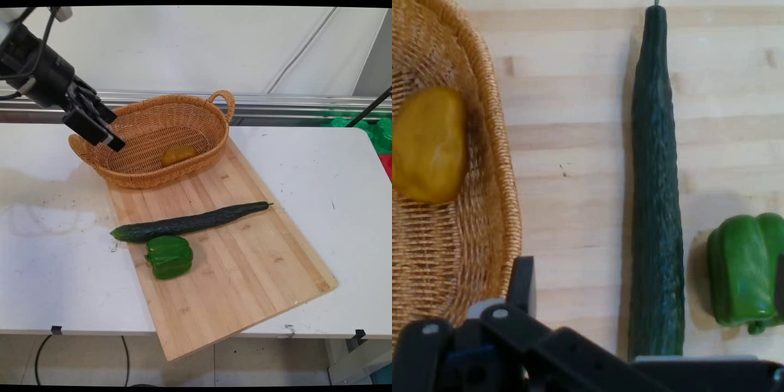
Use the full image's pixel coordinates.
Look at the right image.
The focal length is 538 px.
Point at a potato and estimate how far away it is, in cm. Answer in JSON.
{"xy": [429, 144], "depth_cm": 39.2}
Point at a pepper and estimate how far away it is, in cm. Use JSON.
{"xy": [748, 267], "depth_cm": 39.1}
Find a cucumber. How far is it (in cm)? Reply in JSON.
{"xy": [656, 187], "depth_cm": 43.0}
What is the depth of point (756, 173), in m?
0.476
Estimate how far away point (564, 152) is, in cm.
46.9
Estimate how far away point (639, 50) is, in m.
0.512
